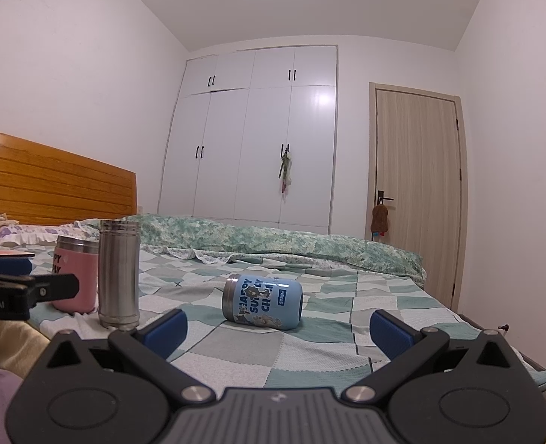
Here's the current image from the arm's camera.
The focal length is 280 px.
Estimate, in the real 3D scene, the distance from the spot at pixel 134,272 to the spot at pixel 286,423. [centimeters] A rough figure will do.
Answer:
36 centimetres
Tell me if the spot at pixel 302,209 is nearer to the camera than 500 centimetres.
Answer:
Yes
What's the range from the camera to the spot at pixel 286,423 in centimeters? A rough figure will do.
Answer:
5 centimetres
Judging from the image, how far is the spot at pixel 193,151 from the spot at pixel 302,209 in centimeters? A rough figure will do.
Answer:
125 centimetres
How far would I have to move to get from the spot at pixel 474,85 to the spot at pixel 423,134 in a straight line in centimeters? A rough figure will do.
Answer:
73 centimetres
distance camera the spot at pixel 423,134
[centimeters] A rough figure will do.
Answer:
216 centimetres
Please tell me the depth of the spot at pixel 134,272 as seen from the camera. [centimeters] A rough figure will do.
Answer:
35 centimetres
